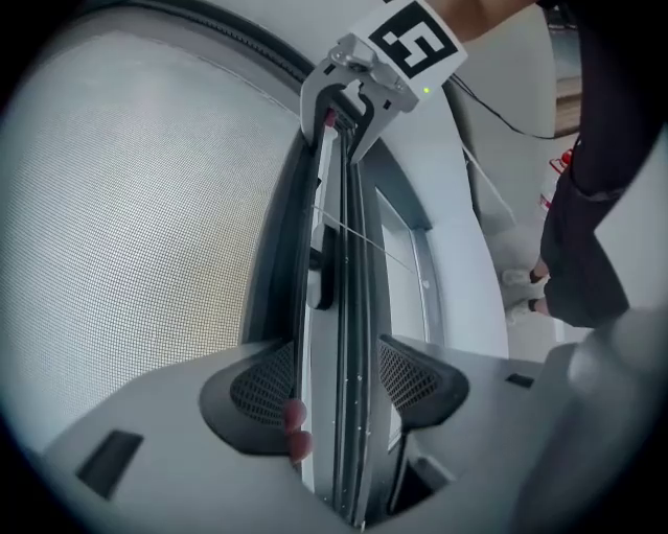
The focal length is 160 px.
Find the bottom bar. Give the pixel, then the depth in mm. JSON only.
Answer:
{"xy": [350, 314], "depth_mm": 179}

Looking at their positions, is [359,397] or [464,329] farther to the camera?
[464,329]

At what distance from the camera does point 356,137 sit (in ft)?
0.526

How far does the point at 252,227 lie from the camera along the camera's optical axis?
0.585 feet

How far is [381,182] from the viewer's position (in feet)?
1.927

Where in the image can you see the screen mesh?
[135, 209]

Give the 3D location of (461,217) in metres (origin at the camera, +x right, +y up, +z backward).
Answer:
(0.745, 0.285, -0.750)

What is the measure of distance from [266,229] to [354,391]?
18.2cm

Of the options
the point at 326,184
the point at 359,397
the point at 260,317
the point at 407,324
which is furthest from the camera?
the point at 407,324

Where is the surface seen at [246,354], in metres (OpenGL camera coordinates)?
(-0.036, -0.036, -0.055)

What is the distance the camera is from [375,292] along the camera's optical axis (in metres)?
0.203

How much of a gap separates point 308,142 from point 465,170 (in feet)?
2.373

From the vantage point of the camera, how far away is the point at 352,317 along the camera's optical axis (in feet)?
0.583

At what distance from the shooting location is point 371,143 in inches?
6.34

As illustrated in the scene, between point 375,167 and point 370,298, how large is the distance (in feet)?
1.778

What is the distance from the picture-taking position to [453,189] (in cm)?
58.2

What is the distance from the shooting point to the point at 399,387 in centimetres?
6.8

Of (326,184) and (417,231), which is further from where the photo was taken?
(417,231)

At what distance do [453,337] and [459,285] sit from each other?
249 millimetres
